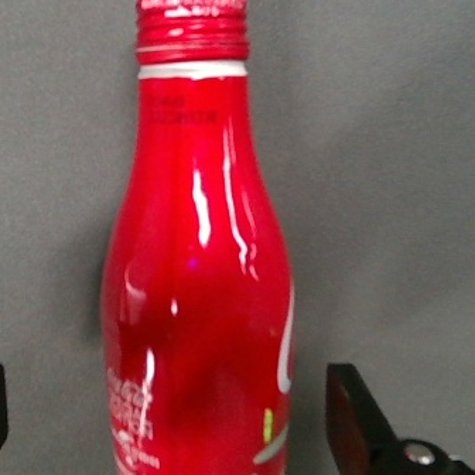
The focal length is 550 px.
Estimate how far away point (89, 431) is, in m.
0.18
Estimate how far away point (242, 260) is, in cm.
13.1
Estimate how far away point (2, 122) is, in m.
0.16
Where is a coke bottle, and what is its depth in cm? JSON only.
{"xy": [197, 272], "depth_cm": 12.8}
